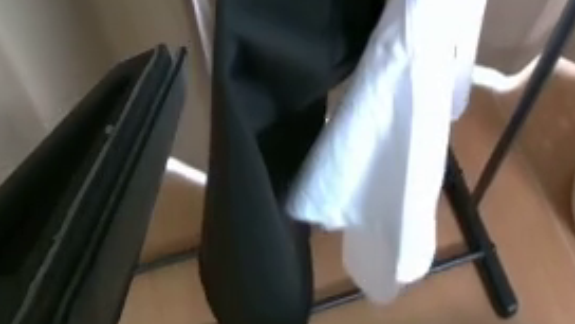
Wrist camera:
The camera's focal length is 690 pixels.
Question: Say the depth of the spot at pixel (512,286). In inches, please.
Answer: 50.6

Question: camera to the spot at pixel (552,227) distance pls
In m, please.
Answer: 1.335

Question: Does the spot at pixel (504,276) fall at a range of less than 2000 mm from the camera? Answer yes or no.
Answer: yes

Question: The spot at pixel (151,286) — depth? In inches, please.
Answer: 51.6

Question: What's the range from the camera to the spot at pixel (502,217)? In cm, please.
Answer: 135.2

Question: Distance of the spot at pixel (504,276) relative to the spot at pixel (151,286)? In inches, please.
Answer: 25.8

